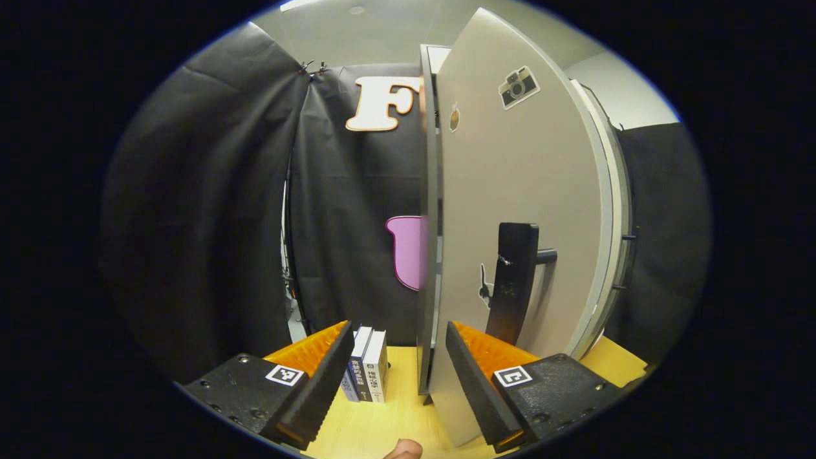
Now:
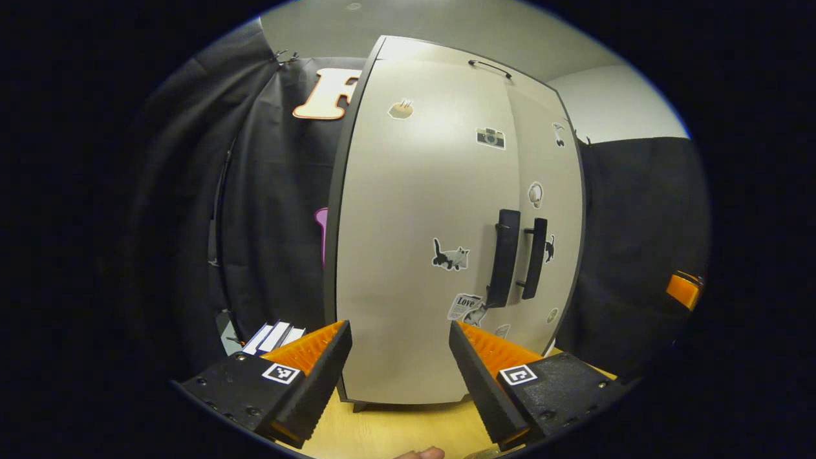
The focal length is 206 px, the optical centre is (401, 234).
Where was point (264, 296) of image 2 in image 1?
[339, 304]
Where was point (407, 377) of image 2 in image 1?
hidden
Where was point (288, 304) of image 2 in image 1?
[362, 310]
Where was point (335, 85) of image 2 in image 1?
[380, 94]
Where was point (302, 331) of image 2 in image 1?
[382, 334]
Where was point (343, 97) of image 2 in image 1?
[392, 107]
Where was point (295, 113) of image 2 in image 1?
[347, 126]
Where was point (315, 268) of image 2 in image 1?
[389, 274]
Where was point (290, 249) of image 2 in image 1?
[364, 258]
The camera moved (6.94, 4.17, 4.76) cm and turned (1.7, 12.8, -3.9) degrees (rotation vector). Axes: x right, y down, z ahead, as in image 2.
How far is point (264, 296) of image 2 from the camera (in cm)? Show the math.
Match in image 1: (339, 304)
Lens distortion: too large to triangulate
Depth by eye ≈ 56.0 cm
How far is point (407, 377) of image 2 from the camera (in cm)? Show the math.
Match in image 1: hidden, so can't triangulate
Depth by eye ≈ 28.9 cm
